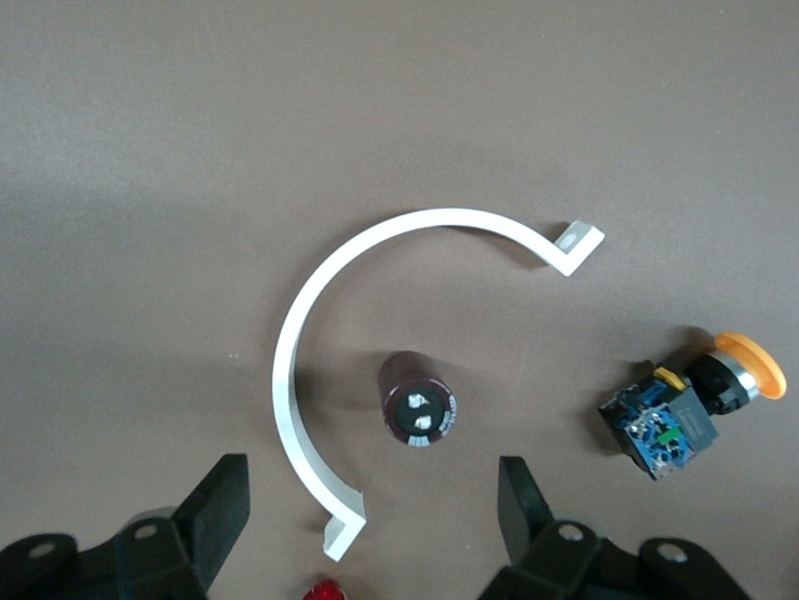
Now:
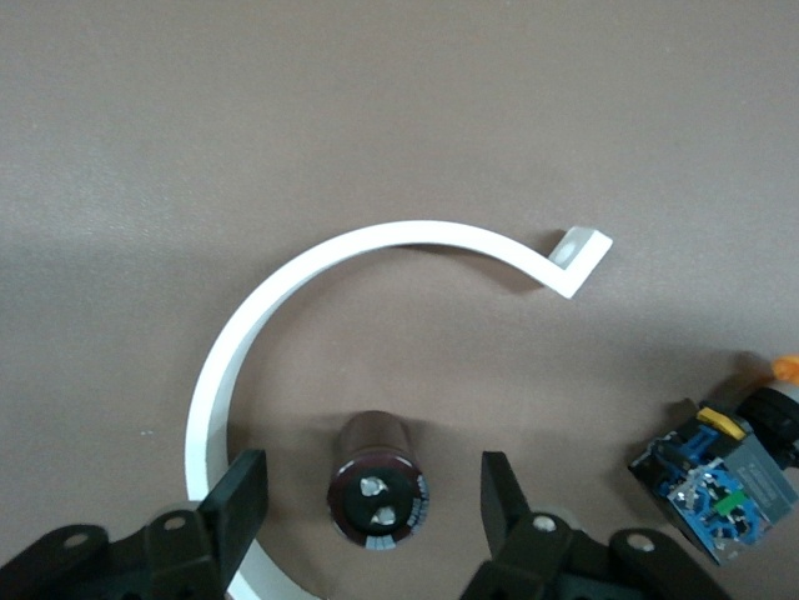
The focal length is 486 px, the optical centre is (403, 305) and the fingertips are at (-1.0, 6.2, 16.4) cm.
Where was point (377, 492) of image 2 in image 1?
[419, 405]
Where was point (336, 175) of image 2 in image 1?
[394, 165]
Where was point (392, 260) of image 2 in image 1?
[433, 236]
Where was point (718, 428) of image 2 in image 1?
[668, 382]
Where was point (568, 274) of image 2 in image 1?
[569, 258]
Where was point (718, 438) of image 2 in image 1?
[666, 389]
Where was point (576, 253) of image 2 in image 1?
[576, 242]
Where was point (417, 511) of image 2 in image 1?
[447, 421]
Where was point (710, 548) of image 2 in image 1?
[651, 467]
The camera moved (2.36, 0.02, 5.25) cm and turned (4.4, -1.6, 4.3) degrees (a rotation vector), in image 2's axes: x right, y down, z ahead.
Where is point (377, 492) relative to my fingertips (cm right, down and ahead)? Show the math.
Match in image 1: (419, 405)
Lens distortion: small
With the camera's turn undone = (419, 405) rotated by (-4.4, 1.6, -4.3) degrees = (442, 443)
Parallax in x = 442 − 377 = 65 px
Pixels from centre = 442 − 403 = 39 px
Depth = (focal length × move right − pixels from centre × move ahead) ÷ parallax = (486 × 2.36 − 39 × 5.25) ÷ 65 = (1146.96 − 204.75) ÷ 65 = 942.21 ÷ 65 = 14.5 cm
Right of the camera = (x − centre x) × depth ÷ focal length = (377 − 403) × 14.5 ÷ 486 = -0.8 cm
Down from the camera = (y − centre y) × depth ÷ focal length = (492 − 305) × 14.5 ÷ 486 = 5.6 cm
Offset = (right, down, depth) − fingertips = (-0.8, 5.6, 14.5) − (-1.0, 6.2, 16.4) = (0.2, -0.6, -1.9) cm
Between the fingers? yes
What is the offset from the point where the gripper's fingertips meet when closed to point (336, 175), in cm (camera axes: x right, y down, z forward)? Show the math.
Match in image 1: (394, 165)
Lens distortion: small
With the camera's turn undone = (394, 165) rotated by (-4.4, 1.6, -4.3) degrees = (399, 205)
Parallax in x = 399 − 336 = 63 px
Pixels from centre = 399 − 403 = -4 px
Depth = (focal length × move right − pixels from centre × move ahead) ÷ parallax = (486 × 2.36 − (-4) × 5.25) ÷ 63 = (1146.96 − (-21)) ÷ 63 = 1167.96 ÷ 63 = 18.5 cm
Right of the camera = (x − centre x) × depth ÷ focal length = (336 − 403) × 18.5 ÷ 486 = -2.6 cm
Down from the camera = (y − centre y) × depth ÷ focal length = (175 − 305) × 18.5 ÷ 486 = -4.9 cm
Offset = (right, down, depth) − fingertips = (-2.6, -4.9, 18.5) − (-1.0, 6.2, 16.4) = (-1.6, -11.1, 2.1) cm
Between the fingers? no
